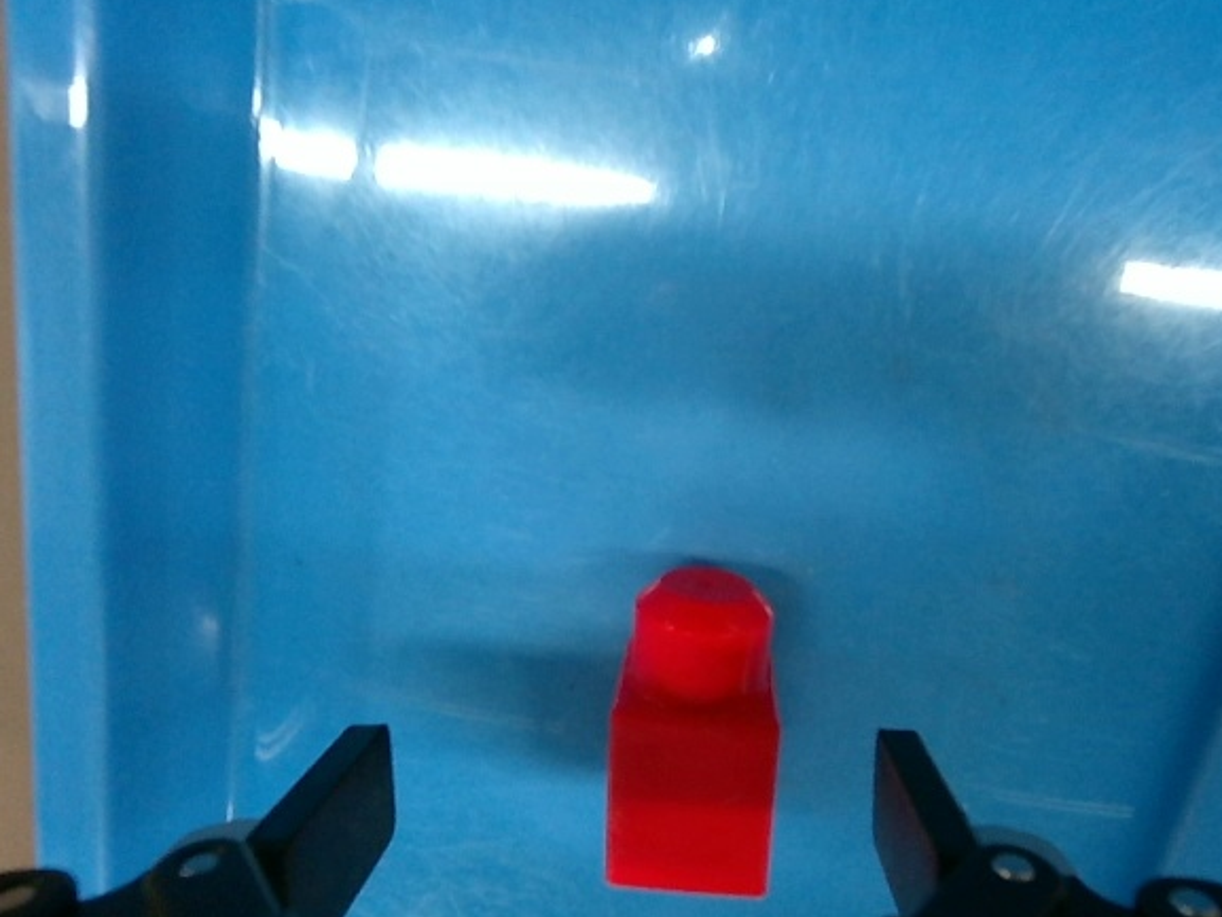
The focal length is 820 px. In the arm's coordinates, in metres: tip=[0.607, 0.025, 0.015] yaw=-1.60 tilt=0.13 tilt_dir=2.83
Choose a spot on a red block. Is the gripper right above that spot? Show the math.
Red block: at (693, 714)
Spot straight below the gripper: (632, 779)
Error right in the image ≈ 0.013 m
Error up in the image ≈ 0.016 m
Image right, in the arm's axes = (cos(yaw), sin(yaw)) = (cos(-1.60), sin(-1.60)) = (-0.029, -1.000)
Image up, in the arm's axes = (-sin(yaw), cos(yaw)) = (1.000, -0.029)
Move = error right * image right + error up * image up = 0.013 * (-0.029, -1.000) + 0.016 * (1.000, -0.029) = (0.016, -0.013) m
New position = tip + move = (0.607, 0.025) + (0.016, -0.013) = (0.623, 0.012) m
Distance to move = sqrt(0.016^2 + (-0.013)^2) = 0.021 m
Lined up (within 0.02 m)? 0.021 >= 0.02, so no
